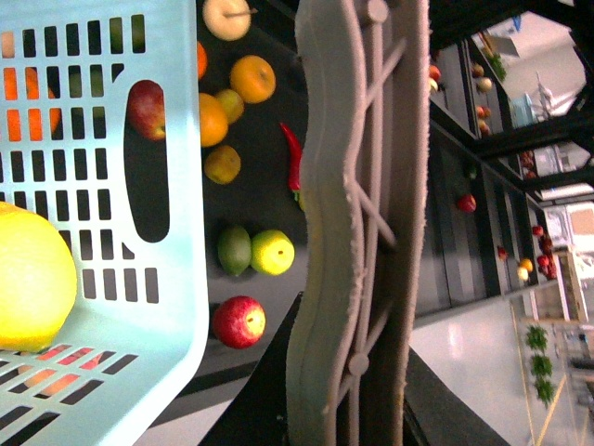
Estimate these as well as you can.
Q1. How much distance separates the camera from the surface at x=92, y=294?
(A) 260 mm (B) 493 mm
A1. A

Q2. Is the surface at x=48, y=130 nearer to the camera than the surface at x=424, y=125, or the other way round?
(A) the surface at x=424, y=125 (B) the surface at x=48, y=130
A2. A

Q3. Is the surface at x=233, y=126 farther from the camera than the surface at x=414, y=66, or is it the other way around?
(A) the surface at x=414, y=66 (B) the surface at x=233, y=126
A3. B

